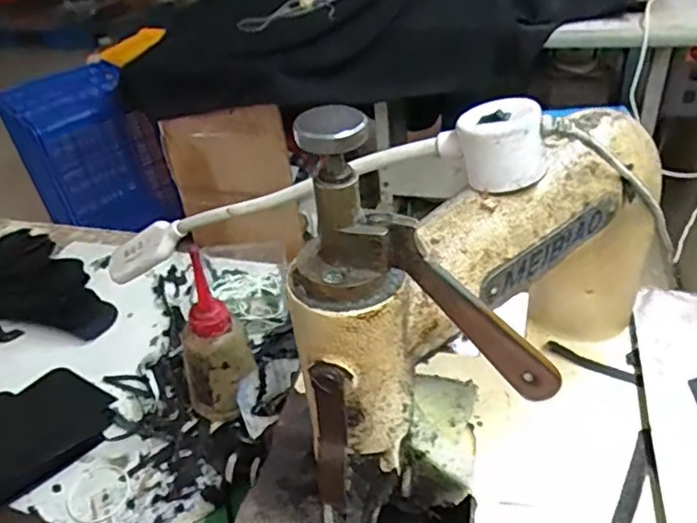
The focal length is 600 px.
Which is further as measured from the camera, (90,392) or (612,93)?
(612,93)

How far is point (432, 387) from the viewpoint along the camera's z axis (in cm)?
33.1

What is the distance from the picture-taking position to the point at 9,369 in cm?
62.9

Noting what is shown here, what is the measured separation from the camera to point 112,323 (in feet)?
2.279

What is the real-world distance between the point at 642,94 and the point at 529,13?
0.365 metres

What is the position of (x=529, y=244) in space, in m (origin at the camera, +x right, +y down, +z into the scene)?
(0.087, -0.008, 0.283)

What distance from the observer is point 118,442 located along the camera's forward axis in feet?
1.808

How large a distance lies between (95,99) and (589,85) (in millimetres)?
1546

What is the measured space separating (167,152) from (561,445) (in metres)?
1.842

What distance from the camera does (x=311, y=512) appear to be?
0.340m

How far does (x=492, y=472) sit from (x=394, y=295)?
172 millimetres

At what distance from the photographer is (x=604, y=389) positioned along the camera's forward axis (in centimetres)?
38.4

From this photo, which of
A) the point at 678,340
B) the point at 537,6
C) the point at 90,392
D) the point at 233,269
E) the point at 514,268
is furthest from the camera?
the point at 537,6

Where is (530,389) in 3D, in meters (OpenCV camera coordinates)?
(0.076, 0.053, 0.246)

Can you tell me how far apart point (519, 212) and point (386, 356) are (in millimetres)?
104

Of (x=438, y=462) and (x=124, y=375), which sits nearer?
(x=438, y=462)

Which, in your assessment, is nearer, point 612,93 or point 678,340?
point 678,340

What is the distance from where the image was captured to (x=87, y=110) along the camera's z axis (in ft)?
6.709

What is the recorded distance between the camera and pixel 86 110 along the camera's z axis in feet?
6.683

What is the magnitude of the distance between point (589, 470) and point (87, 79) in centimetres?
223.6

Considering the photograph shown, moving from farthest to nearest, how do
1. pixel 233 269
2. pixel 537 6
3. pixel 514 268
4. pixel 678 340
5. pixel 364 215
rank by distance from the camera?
pixel 537 6, pixel 233 269, pixel 678 340, pixel 514 268, pixel 364 215

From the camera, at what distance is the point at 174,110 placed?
1.785 meters

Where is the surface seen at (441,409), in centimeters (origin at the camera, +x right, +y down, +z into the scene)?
(5.2, 8.2, 33.1)
